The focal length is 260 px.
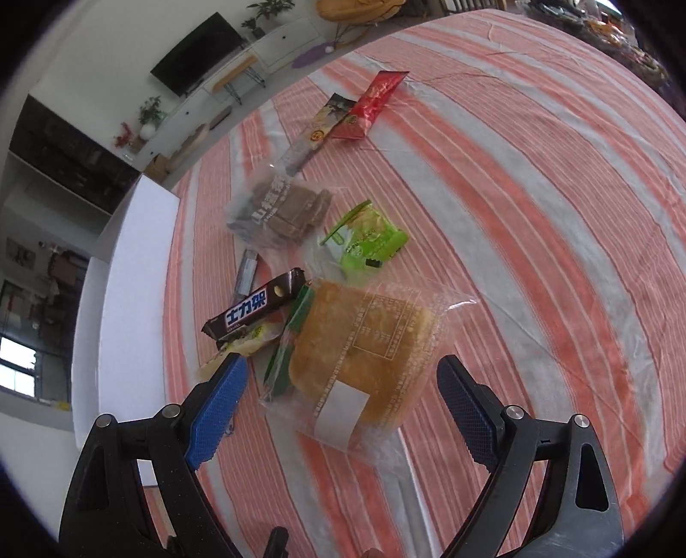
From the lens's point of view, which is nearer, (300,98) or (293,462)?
(293,462)

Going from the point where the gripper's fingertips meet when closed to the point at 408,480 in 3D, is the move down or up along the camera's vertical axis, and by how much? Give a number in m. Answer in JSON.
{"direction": "down", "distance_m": 0.091}

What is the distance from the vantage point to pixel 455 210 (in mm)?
181

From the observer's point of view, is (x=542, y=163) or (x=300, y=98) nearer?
(x=542, y=163)

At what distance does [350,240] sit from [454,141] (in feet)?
0.45

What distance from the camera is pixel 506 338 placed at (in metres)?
0.14

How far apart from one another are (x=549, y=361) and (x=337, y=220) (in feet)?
0.65

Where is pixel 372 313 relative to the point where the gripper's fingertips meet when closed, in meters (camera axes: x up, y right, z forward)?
(0.021, 0.017, 0.008)

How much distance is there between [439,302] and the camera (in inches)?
6.54

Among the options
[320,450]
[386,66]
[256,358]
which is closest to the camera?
[320,450]

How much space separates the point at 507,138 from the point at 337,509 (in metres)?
0.34

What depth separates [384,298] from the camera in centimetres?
13.9

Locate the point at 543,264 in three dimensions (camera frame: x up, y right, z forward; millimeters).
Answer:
(13, 138, 139)

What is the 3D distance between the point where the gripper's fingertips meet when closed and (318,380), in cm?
1.9

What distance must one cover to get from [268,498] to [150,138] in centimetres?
312.1

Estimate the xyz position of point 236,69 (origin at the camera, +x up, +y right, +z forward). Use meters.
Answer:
(1.900, -0.912, 1.638)

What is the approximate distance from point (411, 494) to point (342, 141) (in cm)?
32.9

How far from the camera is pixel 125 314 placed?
26.1 centimetres

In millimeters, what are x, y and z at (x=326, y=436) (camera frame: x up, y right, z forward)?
(-79, -6, 121)

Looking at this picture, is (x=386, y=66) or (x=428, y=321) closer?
(x=428, y=321)

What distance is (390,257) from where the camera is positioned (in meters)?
0.19

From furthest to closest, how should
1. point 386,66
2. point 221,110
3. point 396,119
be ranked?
point 221,110, point 386,66, point 396,119

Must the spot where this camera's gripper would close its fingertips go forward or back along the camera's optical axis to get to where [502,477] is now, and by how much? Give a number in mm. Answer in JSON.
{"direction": "back", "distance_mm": 87}

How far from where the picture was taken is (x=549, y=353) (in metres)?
0.12

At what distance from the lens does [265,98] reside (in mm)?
1691

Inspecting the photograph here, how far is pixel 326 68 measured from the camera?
36.8 centimetres

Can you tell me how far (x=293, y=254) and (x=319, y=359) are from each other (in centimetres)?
12.4
